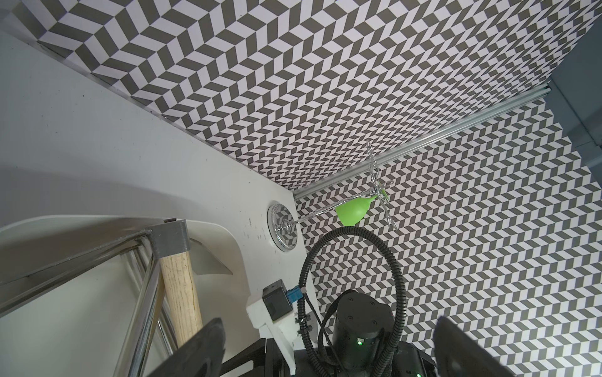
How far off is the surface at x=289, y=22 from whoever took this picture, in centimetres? Approx. 33.7 cm.
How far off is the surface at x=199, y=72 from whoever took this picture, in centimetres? Approx. 36.5 cm.
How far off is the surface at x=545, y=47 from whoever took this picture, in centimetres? Approx. 53.2 cm.
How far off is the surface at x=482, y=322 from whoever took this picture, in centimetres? Approx. 65.8 cm.
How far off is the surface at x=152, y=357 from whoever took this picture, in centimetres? Approx. 26.9 cm.
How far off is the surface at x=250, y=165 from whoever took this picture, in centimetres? Approx. 66.7 cm.
